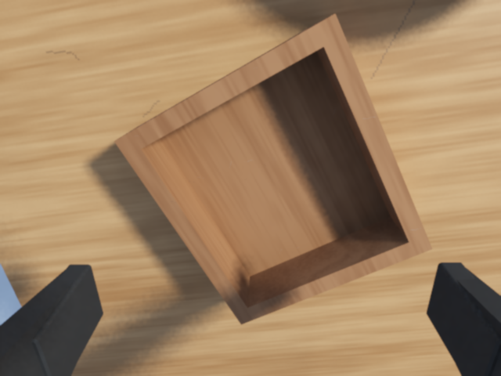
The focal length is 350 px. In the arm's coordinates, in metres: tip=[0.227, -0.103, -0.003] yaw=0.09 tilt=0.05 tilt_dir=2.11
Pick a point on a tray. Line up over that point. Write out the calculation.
Tray: pixel (280, 176)
Spot straight below the gripper: (264, 198)
Gap right in the picture ≈ 0.007 m
Gap up in the picture ≈ 0.011 m
Picture right, in the arm's axes = (cos(yaw), sin(yaw)) = (cos(0.09), sin(0.09)) = (0.996, 0.090)
Picture up, in the arm's axes = (-sin(yaw), cos(yaw)) = (-0.090, 0.996)
Move = gap right × picture right + gap up × picture up = 0.007 × (0.996, 0.090) + 0.011 × (-0.090, 0.996) = (0.006, 0.012) m
Target = tip + move = (0.227, -0.103) + (0.006, 0.012) = (0.233, -0.091) m
Distance to move = √(0.006² + 0.012²) = 0.013 m
Lined up before the move (within 0.02 m)? 0.013 < 0.02, so yes
